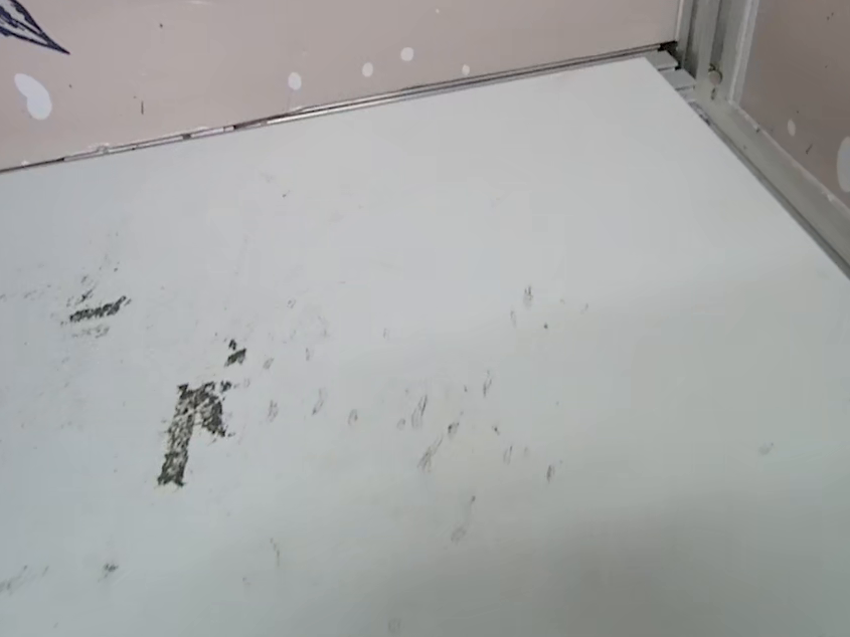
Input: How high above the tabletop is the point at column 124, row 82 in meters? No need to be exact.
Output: Its height is 0.02 meters.
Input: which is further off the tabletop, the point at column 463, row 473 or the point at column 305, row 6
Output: The point at column 305, row 6 is higher.
